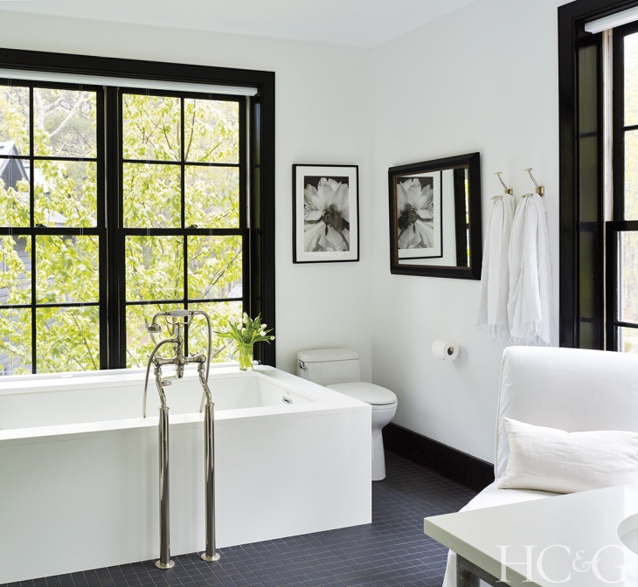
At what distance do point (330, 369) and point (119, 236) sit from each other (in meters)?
1.48

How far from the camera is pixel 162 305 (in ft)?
13.5

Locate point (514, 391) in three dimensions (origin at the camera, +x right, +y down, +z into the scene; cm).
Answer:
(73, 37, 260)

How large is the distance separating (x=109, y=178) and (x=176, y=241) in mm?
519

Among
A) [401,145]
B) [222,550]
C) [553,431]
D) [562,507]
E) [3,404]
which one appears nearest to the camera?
[562,507]

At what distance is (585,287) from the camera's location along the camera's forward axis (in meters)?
3.04

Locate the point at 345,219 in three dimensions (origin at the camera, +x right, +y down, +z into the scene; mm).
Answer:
(170, -470, 4414)

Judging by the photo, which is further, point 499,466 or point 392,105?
point 392,105

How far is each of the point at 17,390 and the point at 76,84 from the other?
1.72m

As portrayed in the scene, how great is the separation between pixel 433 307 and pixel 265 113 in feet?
5.06

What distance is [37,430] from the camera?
276 cm

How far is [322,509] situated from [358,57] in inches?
111

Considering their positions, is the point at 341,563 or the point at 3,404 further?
the point at 3,404

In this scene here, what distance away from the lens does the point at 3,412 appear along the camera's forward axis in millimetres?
3467

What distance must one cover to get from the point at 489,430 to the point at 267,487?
48.6 inches

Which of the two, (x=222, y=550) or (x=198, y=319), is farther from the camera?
(x=198, y=319)

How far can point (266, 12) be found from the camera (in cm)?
376

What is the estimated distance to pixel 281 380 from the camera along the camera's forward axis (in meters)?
3.79

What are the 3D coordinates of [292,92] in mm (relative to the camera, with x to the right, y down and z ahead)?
(-164, -1238, 4262)

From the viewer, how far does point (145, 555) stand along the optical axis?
9.26ft

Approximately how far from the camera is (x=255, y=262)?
432 cm

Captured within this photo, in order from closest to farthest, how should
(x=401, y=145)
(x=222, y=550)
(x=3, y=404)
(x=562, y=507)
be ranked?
(x=562, y=507) → (x=222, y=550) → (x=3, y=404) → (x=401, y=145)

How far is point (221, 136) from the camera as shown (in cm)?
424
